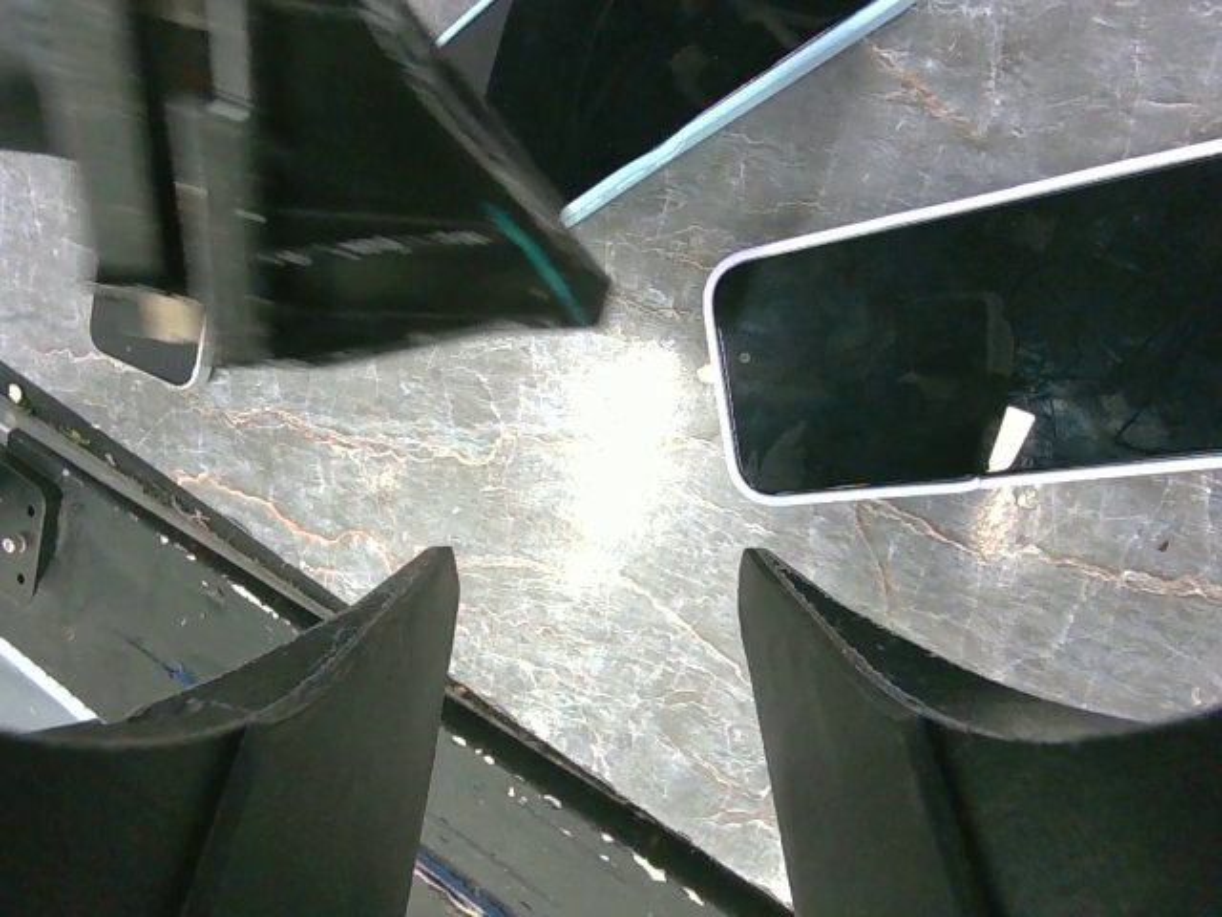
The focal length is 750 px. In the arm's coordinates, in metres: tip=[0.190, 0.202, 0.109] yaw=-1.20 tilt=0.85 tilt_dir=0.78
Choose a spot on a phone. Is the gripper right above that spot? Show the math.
Phone: pixel (1020, 335)
Where the gripper would land: (726, 495)
Error right in the picture ≈ 0.080 m
Error up in the picture ≈ 0.048 m
Picture right, in the arm's axes = (cos(yaw), sin(yaw)) = (cos(-1.20), sin(-1.20)) = (0.362, -0.932)
Picture up, in the arm's axes = (-sin(yaw), cos(yaw)) = (0.932, 0.362)
Move = error right * picture right + error up * picture up = 0.080 * (0.362, -0.932) + 0.048 * (0.932, 0.362) = (0.074, -0.057) m
New position = tip + move = (0.190, 0.202) + (0.074, -0.057) = (0.264, 0.145) m
Length of the move = sqrt(0.074^2 + (-0.057)^2) = 0.093 m
Lined up (within 0.02 m)? 0.093 >= 0.02, so no
